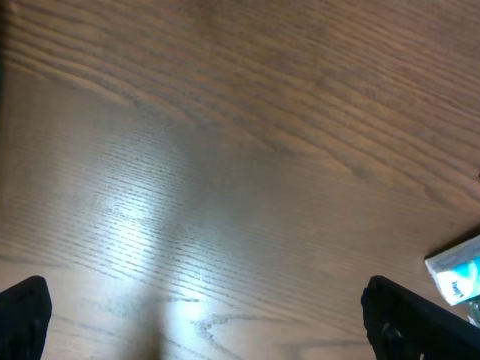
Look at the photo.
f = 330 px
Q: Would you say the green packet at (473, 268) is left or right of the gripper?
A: right
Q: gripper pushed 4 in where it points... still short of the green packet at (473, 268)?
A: yes
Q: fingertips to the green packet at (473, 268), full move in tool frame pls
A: right by 10.8 in, down by 5.9 in, forward by 7.2 in
